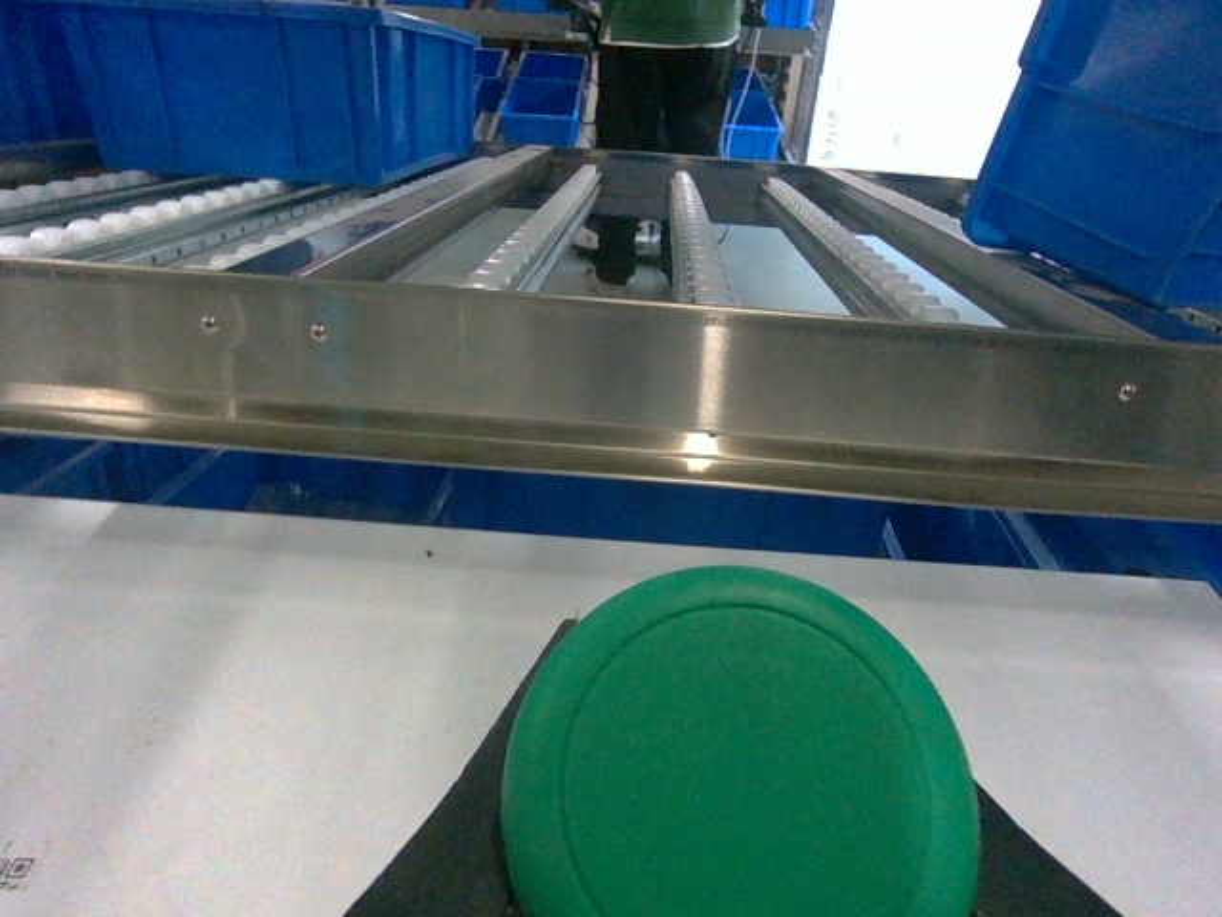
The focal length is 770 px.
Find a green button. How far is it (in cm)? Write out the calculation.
Location: (741, 726)
Opposite edges: (510, 741), (961, 741)
Apparent size = 961 - 510 = 451 px
Real size: about 3.9 cm
Depth = focal length * real size / apparent size = 770 * 3.9 / 451 = 6.7 cm
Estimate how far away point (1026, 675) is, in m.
0.42
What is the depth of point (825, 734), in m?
0.07
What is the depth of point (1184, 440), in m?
0.39
